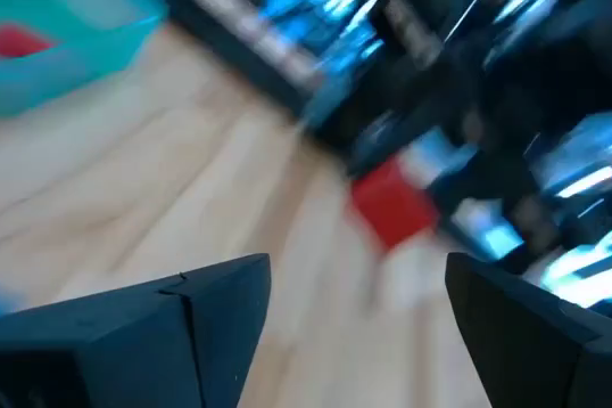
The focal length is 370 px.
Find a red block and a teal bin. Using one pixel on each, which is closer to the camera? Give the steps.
Red block: pixel (396, 209), depth ≈ 17.1 cm
Teal bin: pixel (108, 43), depth ≈ 31.6 cm
Depths: 17.1 < 31.6
Answer: red block
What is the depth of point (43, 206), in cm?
26.0
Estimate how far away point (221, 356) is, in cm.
7.0
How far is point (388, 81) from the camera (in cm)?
47.0
